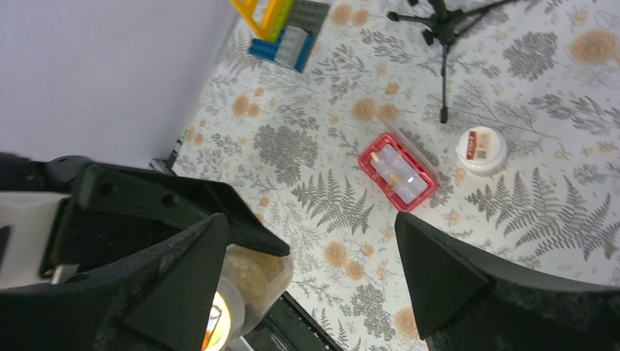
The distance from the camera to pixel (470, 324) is 0.08 m.
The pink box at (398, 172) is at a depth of 0.47 m.
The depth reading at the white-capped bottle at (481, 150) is 0.32 m.
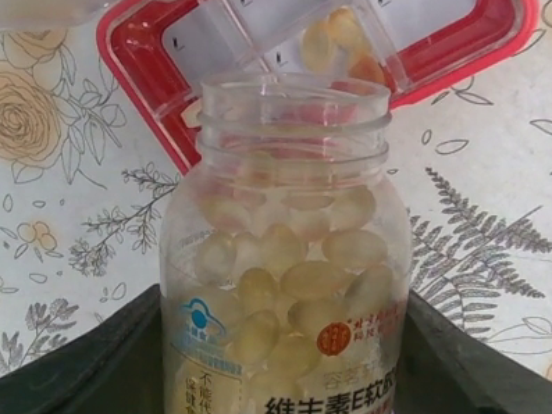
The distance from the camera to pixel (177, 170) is 0.22 m.
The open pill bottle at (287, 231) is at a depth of 0.10 m.
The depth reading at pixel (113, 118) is 0.21 m.
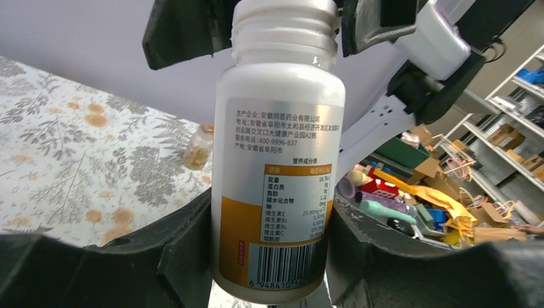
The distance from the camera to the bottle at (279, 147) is 0.09 m.
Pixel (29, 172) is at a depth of 0.41 m.
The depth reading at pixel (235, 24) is 0.10 m.
